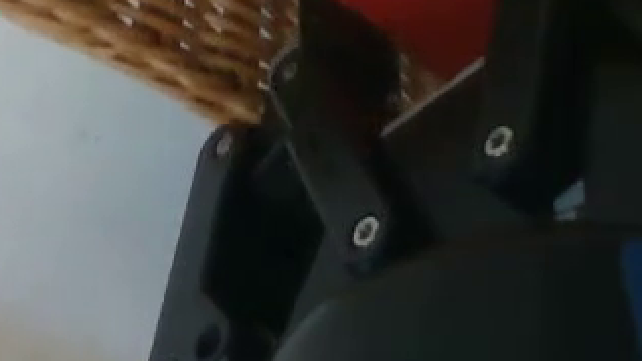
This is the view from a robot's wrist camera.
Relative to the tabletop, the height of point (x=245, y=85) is 0.062 meters.
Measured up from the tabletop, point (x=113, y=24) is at 0.065 meters.
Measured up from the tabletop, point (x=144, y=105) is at 0.000 meters.
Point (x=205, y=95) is 0.068 meters above the tabletop.
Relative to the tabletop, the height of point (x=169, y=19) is 0.055 meters.
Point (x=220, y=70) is 0.061 meters above the tabletop.
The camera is 0.276 meters above the tabletop.
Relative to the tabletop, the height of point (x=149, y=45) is 0.065 meters.
